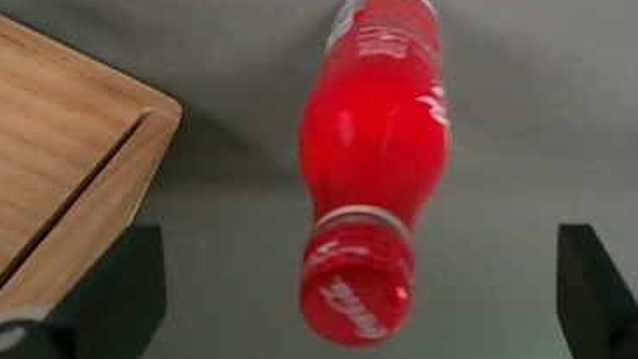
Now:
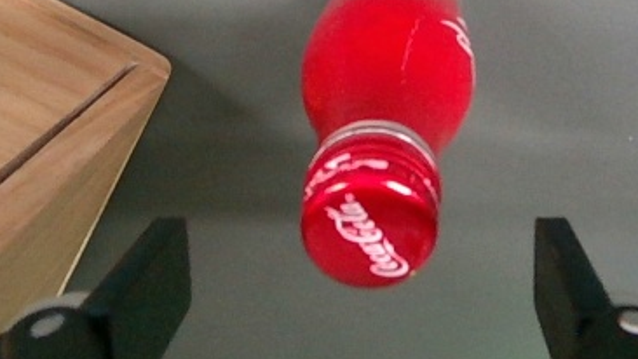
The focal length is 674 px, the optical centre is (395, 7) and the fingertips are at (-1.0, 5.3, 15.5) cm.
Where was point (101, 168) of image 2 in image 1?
[124, 209]
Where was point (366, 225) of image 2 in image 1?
[352, 300]
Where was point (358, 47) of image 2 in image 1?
[345, 129]
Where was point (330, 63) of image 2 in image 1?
[321, 142]
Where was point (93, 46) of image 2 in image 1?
[111, 96]
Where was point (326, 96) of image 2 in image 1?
[319, 173]
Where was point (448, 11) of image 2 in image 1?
[426, 83]
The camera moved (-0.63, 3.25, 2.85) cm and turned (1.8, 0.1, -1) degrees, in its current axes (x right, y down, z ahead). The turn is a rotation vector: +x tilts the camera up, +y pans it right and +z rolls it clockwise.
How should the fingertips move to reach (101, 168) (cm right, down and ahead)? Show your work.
Match in image 1: (124, 209)
Lens distortion: small
Without the rotation = (124, 209) rotated by (-1.8, -0.1, 1) degrees = (116, 228)
Parallax in y = 228 - 168 = 60 px
Pixels from centre = 228 - 7 = 221 px
Depth = (focal length * move down - pixels from centre * move ahead) / parallax = (674 * 3.25 - 221 * 2.85) / 60 = (2190.5 - 629.85) / 60 = 1560.65 / 60 = 26.0 cm
Right of the camera = (x - centre x) * depth / focal length = (101 - 395) * 26.0 / 674 = -11.3 cm
Down from the camera = (y - centre y) * depth / focal length = (168 - 7) * 26.0 / 674 = 6.2 cm
Offset = (right, down, depth) - fingertips = (-11.3, 6.2, 26.0) - (-1.0, 5.3, 15.5) = (-10.3, 0.9, 10.5) cm
If I closed now, would that point be between the fingertips? no
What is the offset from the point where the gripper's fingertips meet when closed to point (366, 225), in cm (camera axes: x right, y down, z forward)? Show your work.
Match in image 1: (352, 300)
Lens distortion: small
Without the rotation = (352, 300) rotated by (-1.8, -0.1, 1) degrees = (345, 325)
Parallax in y = 325 - 225 = 100 px
Pixels from centre = 325 - 7 = 318 px
Depth = (focal length * move down - pixels from centre * move ahead) / parallax = (674 * 3.25 - 318 * 2.85) / 100 = (2190.5 - 906.3) / 100 = 1284.2 / 100 = 12.8 cm
Right of the camera = (x - centre x) * depth / focal length = (366 - 395) * 12.8 / 674 = -0.6 cm
Down from the camera = (y - centre y) * depth / focal length = (225 - 7) * 12.8 / 674 = 4.1 cm
Offset = (right, down, depth) - fingertips = (-0.6, 4.1, 12.8) - (-1.0, 5.3, 15.5) = (0.4, -1.2, -2.7) cm
If I closed now, would that point be between the fingertips? maybe
